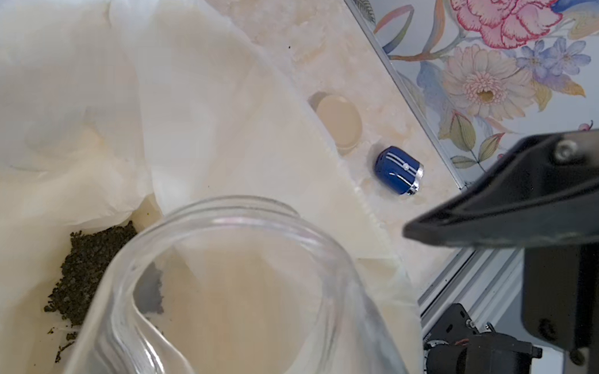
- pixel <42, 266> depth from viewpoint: 310 mm
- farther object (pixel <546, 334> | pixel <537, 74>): Pixel <537, 74>
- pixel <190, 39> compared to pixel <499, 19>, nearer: Pixel <190, 39>
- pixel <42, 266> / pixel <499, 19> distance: 659 mm
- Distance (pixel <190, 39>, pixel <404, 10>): 600 mm
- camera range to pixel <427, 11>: 687 mm
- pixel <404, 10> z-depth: 709 mm
